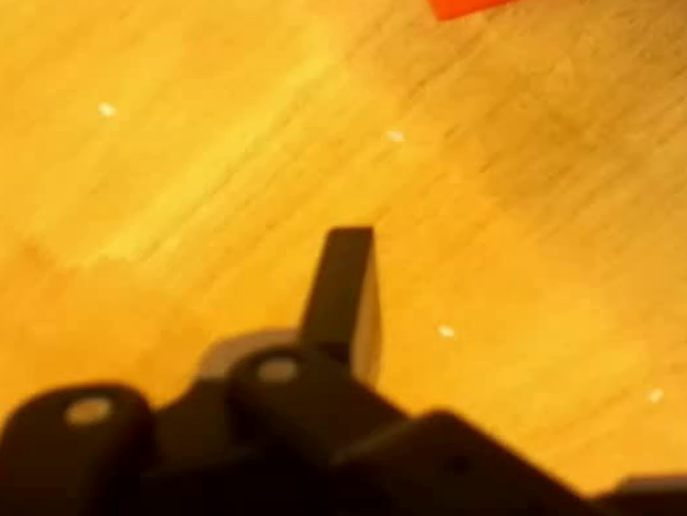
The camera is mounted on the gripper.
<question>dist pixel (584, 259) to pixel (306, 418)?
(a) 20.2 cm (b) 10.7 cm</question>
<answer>a</answer>
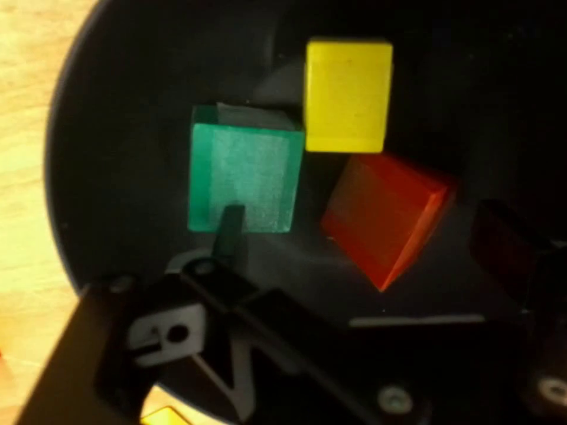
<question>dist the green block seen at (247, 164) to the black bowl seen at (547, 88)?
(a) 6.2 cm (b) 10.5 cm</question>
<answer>b</answer>
